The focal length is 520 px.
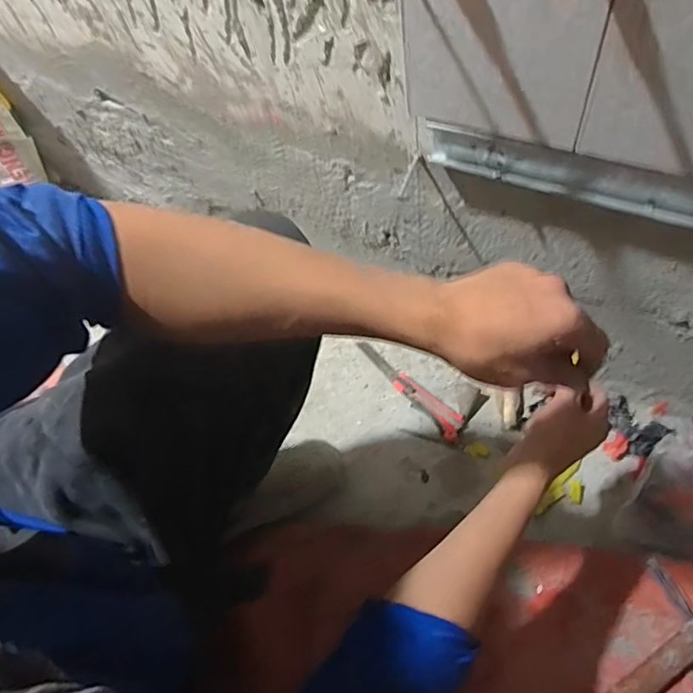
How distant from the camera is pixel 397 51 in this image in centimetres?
45.6

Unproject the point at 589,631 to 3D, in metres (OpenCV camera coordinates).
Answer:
(0.266, 0.312, 0.513)

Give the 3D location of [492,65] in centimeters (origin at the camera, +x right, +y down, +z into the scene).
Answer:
(11.3, -20.9, 39.8)

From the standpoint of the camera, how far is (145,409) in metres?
0.393

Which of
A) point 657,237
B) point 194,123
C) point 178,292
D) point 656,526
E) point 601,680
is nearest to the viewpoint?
point 178,292

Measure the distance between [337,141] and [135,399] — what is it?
0.337 metres

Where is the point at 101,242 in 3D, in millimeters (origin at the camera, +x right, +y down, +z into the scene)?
(-131, -55, 310)

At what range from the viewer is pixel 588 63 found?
0.360m

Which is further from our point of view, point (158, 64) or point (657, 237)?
point (158, 64)

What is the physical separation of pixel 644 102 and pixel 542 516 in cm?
48.4

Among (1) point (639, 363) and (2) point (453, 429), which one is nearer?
(1) point (639, 363)

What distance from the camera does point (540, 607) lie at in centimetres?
56.0

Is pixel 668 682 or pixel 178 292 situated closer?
pixel 178 292

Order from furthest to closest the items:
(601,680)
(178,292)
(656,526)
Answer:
1. (656,526)
2. (601,680)
3. (178,292)

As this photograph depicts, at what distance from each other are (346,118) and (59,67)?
1.233 ft

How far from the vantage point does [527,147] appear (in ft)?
1.522

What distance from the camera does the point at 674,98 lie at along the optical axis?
34.7 centimetres

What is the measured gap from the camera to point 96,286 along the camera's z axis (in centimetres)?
32.2

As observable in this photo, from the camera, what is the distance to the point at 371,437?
0.724 meters

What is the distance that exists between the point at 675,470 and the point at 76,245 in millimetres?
637

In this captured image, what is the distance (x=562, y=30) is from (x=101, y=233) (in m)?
0.319

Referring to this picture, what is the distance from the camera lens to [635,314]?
543 mm

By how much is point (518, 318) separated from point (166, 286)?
0.201 meters
